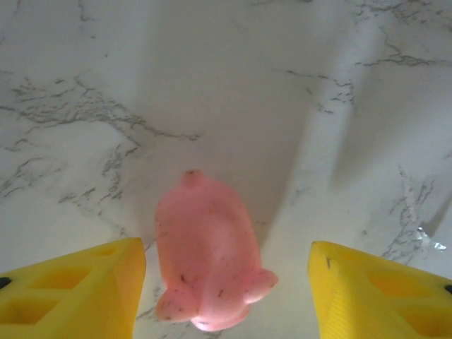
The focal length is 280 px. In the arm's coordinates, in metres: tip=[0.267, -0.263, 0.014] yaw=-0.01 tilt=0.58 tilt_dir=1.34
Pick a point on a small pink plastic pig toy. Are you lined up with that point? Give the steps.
Small pink plastic pig toy: pixel (214, 275)
Going straight down, the gripper lands at: (227, 254)
Error right in the image: about -0.006 m
Error up in the image: about 0.000 m
Image right, in the arm's axes = (cos(yaw), sin(yaw)) = (cos(-0.01), sin(-0.01)) = (1.000, -0.010)
Image up, in the arm's axes = (-sin(yaw), cos(yaw)) = (0.010, 1.000)
Move = error right * image right + error up * image up = -0.006 * (1.000, -0.010) + 0.000 * (0.010, 1.000) = (-0.006, 0.000) m
Target = tip + move = (0.267, -0.263) + (-0.006, 0.000) = (0.261, -0.263) m
Length of the move = sqrt((-0.006)^2 + 0.000^2) = 0.006 m
Lined up (within 0.02 m)? 0.006 < 0.02, so yes
